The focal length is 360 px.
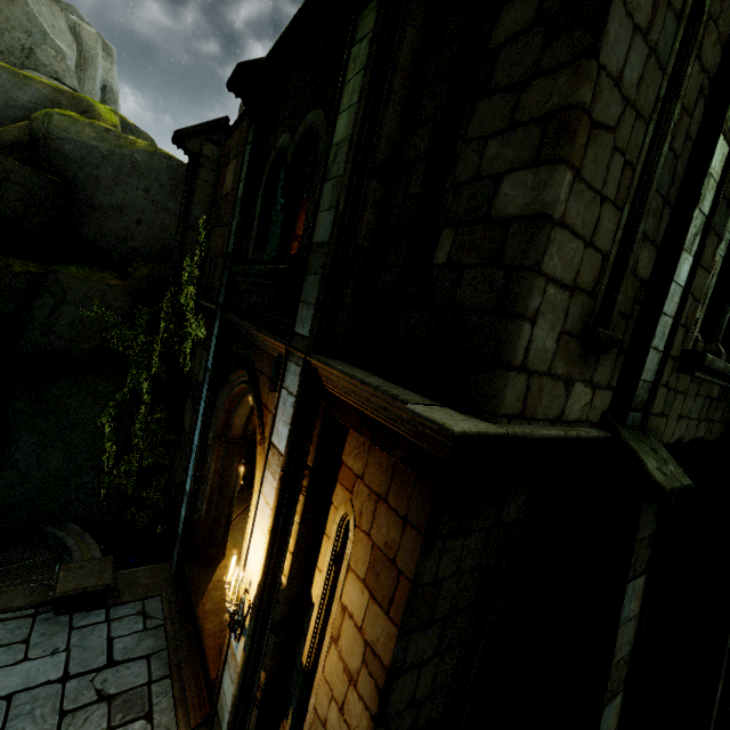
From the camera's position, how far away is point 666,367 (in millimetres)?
3416

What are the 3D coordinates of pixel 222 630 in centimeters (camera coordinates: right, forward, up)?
(-222, 572, -416)

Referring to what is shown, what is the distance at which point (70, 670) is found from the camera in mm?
5465

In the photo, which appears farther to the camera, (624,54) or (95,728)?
(95,728)

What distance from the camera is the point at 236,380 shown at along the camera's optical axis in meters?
6.13

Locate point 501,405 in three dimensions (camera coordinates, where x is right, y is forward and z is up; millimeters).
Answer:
(873, 2338, -259)

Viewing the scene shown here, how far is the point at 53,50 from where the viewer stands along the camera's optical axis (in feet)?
52.5

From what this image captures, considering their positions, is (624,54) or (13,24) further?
(13,24)

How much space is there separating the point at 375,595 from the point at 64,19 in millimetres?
28094

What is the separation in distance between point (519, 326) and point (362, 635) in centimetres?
290

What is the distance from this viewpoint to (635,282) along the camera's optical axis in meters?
2.99

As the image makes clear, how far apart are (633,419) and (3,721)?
27.4ft

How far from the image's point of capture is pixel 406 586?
2.81 meters

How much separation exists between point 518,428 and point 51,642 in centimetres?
795

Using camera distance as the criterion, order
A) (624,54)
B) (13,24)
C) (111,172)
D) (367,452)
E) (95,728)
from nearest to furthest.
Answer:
(624,54), (367,452), (95,728), (111,172), (13,24)

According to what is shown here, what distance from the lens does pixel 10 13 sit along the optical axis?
14836mm

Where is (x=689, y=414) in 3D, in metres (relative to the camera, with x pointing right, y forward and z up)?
(3.68, 4.14, -0.56)

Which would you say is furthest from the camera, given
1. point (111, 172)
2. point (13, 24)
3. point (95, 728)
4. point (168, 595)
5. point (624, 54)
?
point (13, 24)

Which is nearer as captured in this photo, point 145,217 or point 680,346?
point 680,346

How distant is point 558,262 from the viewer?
2.32 m

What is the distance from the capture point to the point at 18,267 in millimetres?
9859

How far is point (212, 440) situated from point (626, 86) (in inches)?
284

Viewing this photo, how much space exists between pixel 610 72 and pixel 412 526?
327cm
